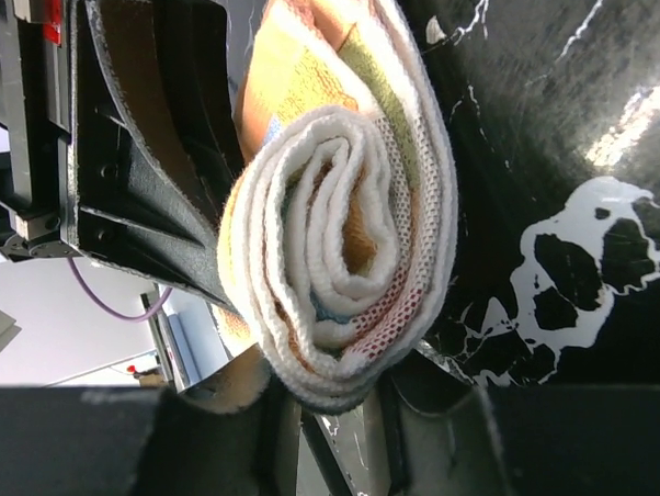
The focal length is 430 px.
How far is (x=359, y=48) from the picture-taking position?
0.10m

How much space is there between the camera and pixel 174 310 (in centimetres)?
73.0

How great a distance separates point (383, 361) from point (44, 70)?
14.6 cm

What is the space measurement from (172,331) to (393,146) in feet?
2.23

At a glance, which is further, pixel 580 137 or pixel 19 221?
pixel 19 221

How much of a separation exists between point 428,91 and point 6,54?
137 millimetres

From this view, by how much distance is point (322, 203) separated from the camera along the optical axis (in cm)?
9.0

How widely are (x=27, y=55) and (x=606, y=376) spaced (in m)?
0.18

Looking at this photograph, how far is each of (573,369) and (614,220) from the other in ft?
0.11

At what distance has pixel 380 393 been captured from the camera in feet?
0.28

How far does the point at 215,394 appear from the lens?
0.234 feet

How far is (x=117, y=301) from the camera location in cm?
213.9

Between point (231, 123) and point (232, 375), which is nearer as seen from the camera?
point (232, 375)

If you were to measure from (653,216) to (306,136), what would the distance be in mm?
65

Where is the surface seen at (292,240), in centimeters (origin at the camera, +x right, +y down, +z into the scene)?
(-0.8, -0.1, 8.6)

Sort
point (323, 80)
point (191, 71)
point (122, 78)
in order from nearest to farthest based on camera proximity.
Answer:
point (323, 80), point (122, 78), point (191, 71)

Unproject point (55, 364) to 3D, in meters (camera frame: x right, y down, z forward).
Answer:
(-1.287, 0.547, 2.001)

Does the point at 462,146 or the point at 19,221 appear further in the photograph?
the point at 19,221

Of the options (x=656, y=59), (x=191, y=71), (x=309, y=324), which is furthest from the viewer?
(x=191, y=71)

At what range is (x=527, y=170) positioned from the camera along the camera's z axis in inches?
3.49

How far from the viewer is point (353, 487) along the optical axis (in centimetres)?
22.0

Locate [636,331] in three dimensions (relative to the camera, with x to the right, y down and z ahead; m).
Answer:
(0.056, 0.015, 0.077)

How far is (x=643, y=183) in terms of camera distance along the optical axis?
0.07 meters
